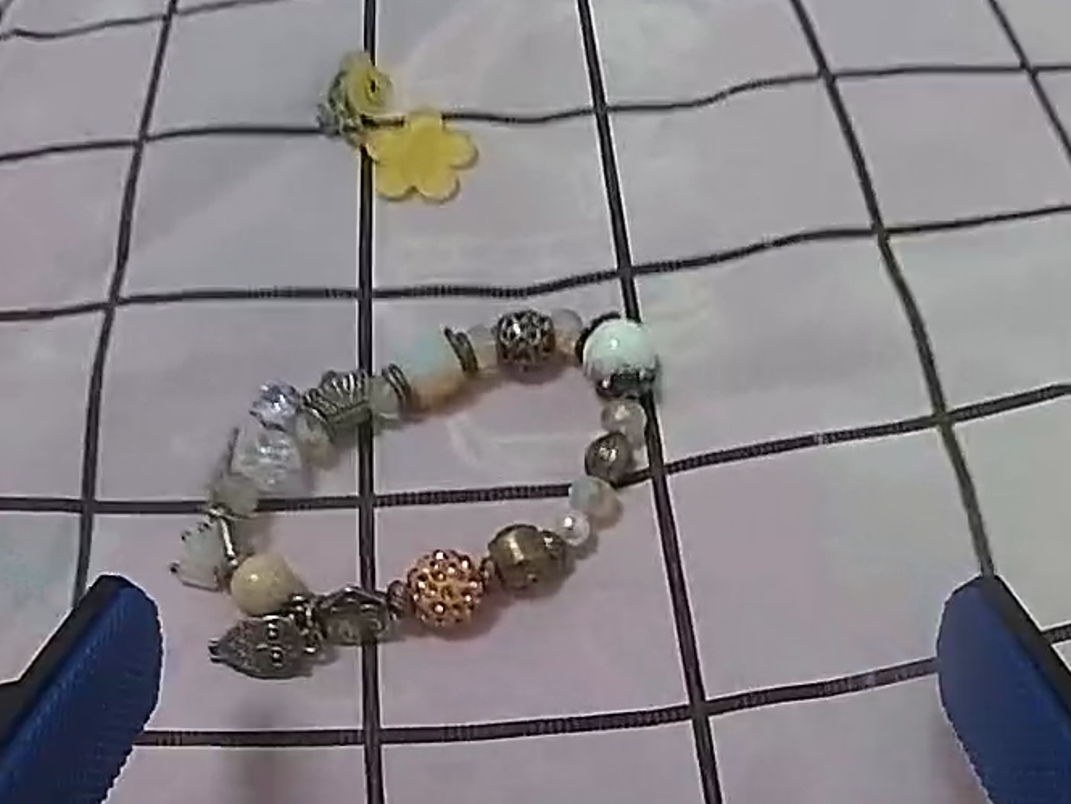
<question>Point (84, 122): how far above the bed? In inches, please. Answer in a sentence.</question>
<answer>It's 0.0 inches up.</answer>
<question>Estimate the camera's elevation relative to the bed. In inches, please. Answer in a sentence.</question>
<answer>The camera is at 5.6 inches.</answer>
